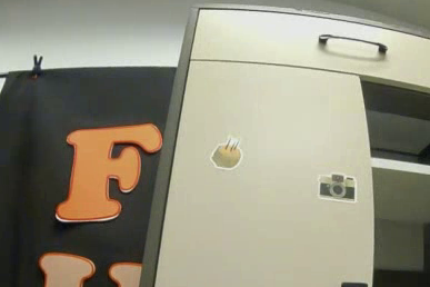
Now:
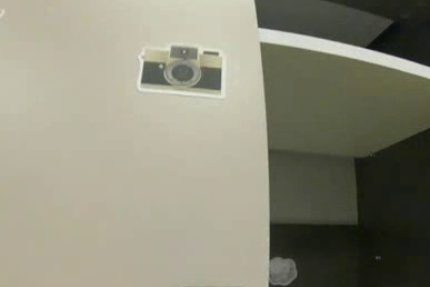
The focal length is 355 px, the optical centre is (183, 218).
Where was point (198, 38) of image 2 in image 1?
[342, 166]
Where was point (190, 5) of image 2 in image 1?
[339, 146]
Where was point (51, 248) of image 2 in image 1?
[282, 271]
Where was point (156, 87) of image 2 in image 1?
[325, 197]
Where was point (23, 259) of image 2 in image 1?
[268, 275]
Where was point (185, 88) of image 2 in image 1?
[338, 198]
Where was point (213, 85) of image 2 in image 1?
[351, 196]
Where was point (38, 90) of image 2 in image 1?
[271, 194]
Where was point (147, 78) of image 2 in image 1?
[322, 192]
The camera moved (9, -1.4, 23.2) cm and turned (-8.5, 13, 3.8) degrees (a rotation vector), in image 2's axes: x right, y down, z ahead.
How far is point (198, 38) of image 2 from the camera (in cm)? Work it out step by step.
In image 1: (342, 166)
Lens distortion: too large to triangulate
Depth ≈ 19.9 cm
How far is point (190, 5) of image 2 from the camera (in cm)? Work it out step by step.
In image 1: (339, 146)
Lens distortion: too large to triangulate
Depth ≈ 20.3 cm
